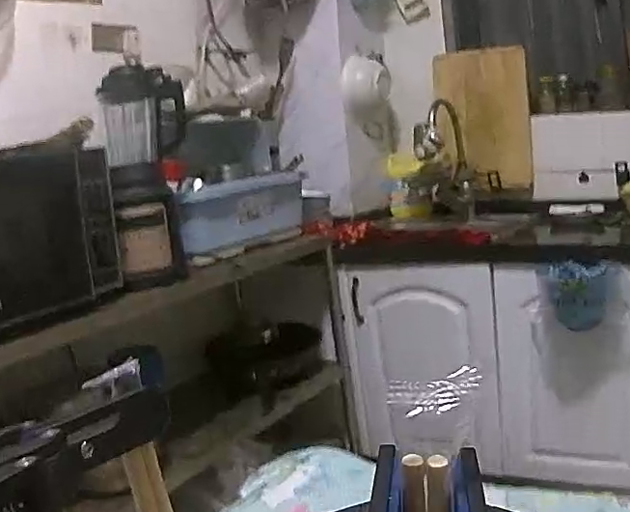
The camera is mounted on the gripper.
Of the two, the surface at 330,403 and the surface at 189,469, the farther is the surface at 330,403.
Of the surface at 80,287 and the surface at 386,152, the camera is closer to the surface at 80,287.
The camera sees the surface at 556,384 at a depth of 1.32m.
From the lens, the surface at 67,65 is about 1.33m away.
